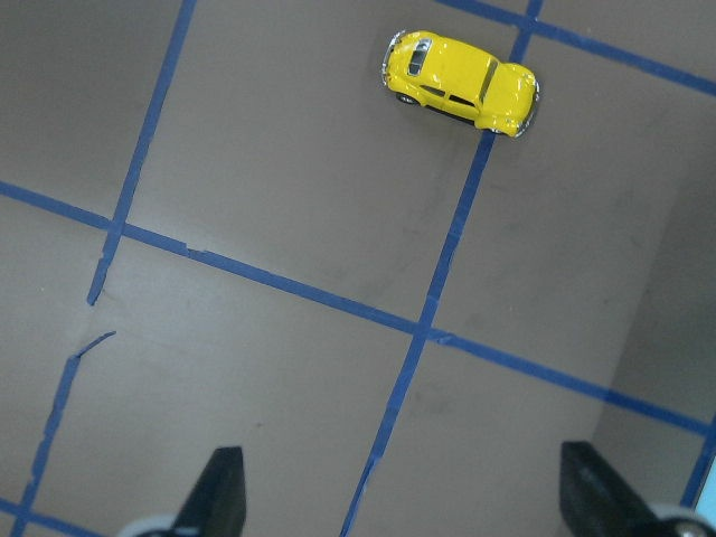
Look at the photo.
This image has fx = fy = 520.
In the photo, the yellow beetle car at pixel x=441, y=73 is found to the right of the gripper.
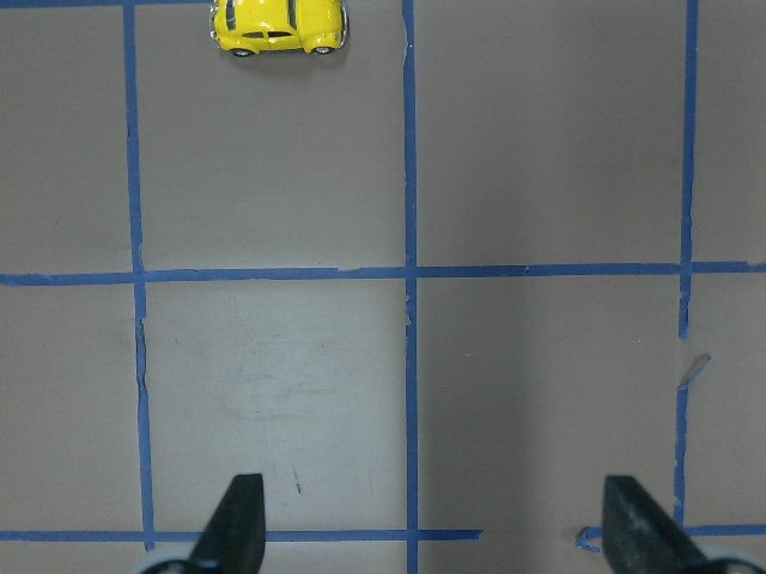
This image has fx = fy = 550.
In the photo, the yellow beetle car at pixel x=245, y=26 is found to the left of the gripper.
